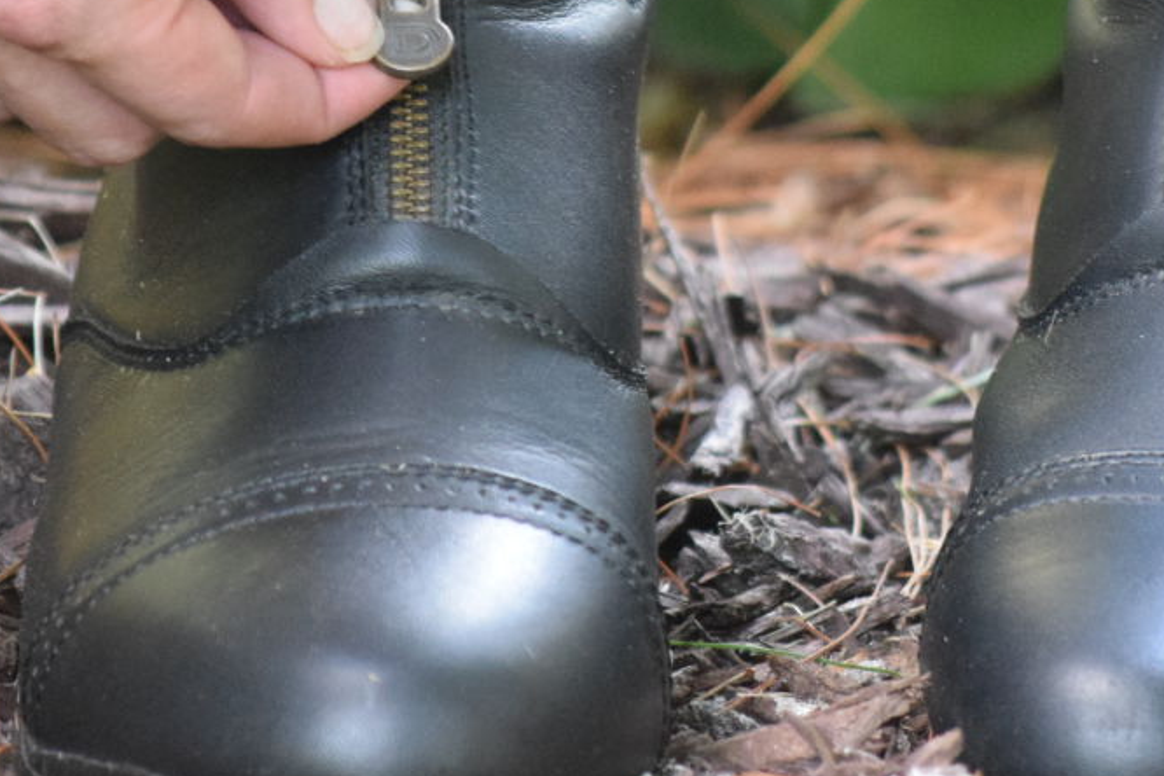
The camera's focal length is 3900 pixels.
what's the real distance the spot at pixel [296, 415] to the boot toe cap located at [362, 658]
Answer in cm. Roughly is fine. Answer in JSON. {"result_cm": 5}
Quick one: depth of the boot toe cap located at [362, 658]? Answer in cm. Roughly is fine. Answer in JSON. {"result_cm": 55}
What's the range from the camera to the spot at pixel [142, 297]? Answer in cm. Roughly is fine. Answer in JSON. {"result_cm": 62}
